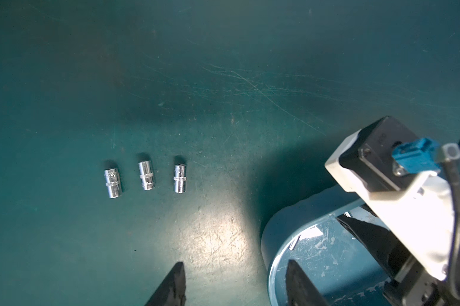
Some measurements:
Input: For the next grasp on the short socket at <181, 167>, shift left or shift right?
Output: left
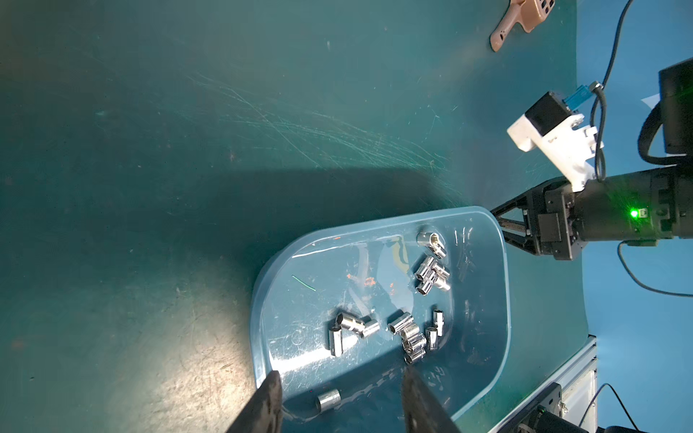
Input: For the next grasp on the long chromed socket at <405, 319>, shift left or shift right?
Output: right
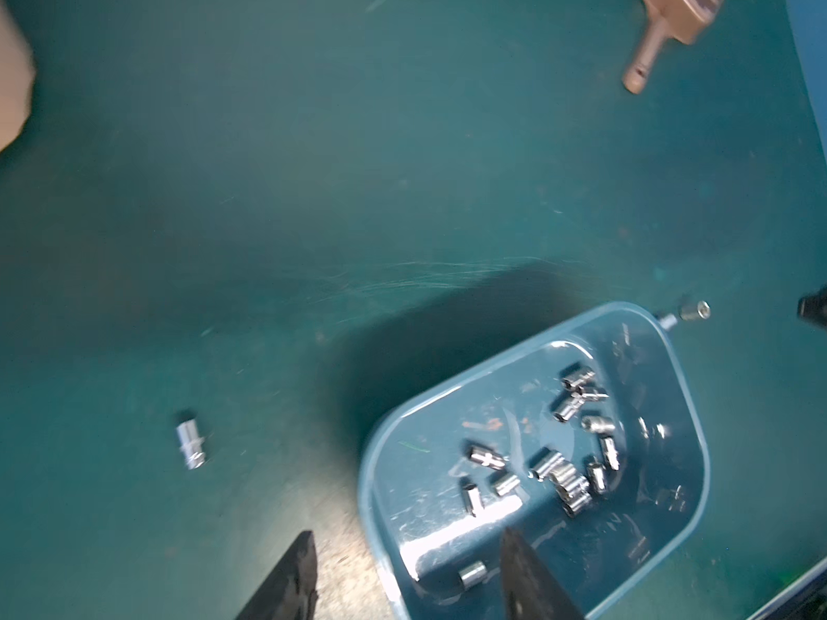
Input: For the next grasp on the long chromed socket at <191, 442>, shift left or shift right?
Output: left
